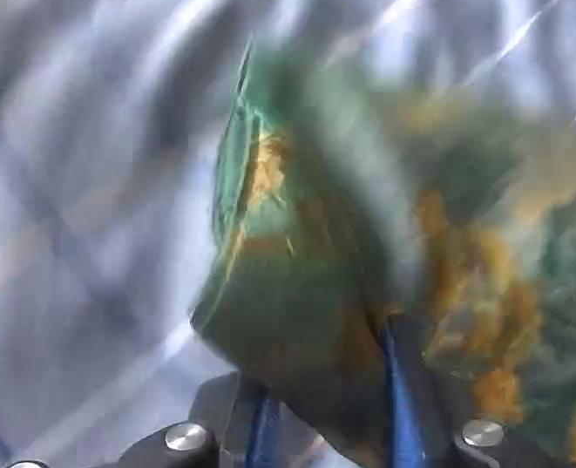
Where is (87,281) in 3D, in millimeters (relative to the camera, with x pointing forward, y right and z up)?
(152, -60, -15)

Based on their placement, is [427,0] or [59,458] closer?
[59,458]

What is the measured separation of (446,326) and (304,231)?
5.2 cm

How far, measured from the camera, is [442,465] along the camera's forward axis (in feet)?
0.24

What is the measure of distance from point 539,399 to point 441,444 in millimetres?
66

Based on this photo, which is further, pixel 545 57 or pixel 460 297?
pixel 545 57

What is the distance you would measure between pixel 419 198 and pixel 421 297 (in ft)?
0.10

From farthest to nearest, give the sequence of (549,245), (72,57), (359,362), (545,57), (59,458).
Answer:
(545,57), (72,57), (549,245), (59,458), (359,362)

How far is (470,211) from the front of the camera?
0.16 metres

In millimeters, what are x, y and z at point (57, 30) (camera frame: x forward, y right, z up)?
(186, -91, 77)

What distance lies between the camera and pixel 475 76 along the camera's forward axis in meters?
0.22

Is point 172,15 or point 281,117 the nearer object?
point 281,117

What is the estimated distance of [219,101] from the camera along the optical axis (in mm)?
192

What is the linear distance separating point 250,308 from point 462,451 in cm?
4.8

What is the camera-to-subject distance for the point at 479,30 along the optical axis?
0.777 feet

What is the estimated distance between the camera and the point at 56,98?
0.17 m

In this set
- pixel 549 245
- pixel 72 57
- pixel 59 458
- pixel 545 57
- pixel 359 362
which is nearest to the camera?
pixel 359 362

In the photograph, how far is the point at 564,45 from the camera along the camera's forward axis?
0.24 meters

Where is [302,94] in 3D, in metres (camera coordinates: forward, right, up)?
(0.168, 0.005, 0.044)

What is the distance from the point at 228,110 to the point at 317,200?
0.08m

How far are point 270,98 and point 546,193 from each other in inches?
3.80

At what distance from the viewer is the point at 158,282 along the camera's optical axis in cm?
15.9

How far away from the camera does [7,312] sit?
141 millimetres
